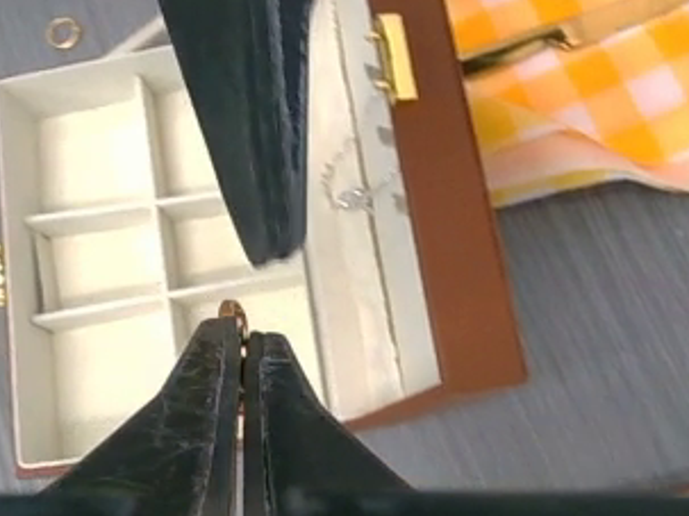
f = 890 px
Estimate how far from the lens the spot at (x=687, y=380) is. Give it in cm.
49.7 cm.

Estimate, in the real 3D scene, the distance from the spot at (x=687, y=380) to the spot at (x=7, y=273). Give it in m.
0.375 m or so.

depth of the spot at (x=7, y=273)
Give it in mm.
Maybe 481 mm.

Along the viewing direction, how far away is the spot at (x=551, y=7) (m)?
Somewhere near 0.544 m.

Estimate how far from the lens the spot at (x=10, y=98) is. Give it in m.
Depth: 0.509 m.

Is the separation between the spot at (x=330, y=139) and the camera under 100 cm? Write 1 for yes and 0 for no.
1

